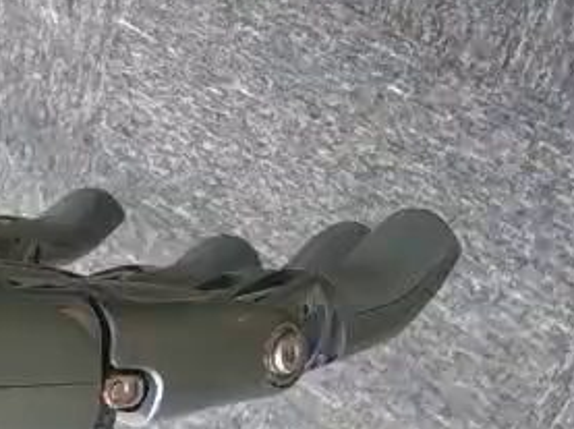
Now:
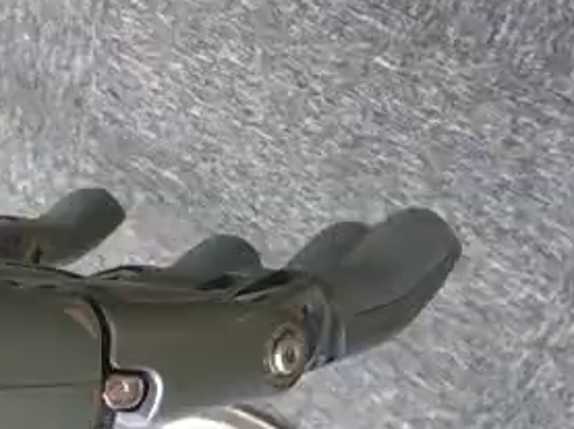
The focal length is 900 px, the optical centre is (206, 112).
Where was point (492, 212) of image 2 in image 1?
[512, 241]
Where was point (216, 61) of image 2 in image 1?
[227, 93]
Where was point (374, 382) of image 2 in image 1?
[394, 421]
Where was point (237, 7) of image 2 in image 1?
[247, 38]
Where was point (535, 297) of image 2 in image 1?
[559, 328]
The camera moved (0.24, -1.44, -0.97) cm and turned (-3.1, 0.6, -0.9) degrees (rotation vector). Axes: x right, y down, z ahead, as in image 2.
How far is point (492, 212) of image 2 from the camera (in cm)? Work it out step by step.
Same point in image 1: (512, 241)
Lens distortion: small
Without the rotation = (512, 241) rotated by (3.1, -0.6, 0.9) degrees = (498, 196)
Disparity in y = 196 − 212 = -16 px
Pixels from centre = 196 − 112 = 84 px
Depth = (focal length × move down − pixels from centre × move ahead) / disparity = (900 × (-1.44) − 84 × (-0.97)) / (-16) = (-1296 − (-81.48)) / (-16) = -1214.52 / (-16) = 75.9 cm
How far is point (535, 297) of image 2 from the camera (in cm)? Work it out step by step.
Same point in image 1: (559, 328)
Lens distortion: small
Without the rotation = (559, 328) rotated by (3.1, -0.6, 0.9) degrees = (541, 282)
Disparity in y = 282 − 297 = -15 px
Pixels from centre = 282 − 112 = 170 px
Depth = (focal length × move down − pixels from centre × move ahead) / disparity = (900 × (-1.44) − 170 × (-0.97)) / (-15) = (-1296 − (-164.9)) / (-15) = -1131.1 / (-15) = 75.4 cm
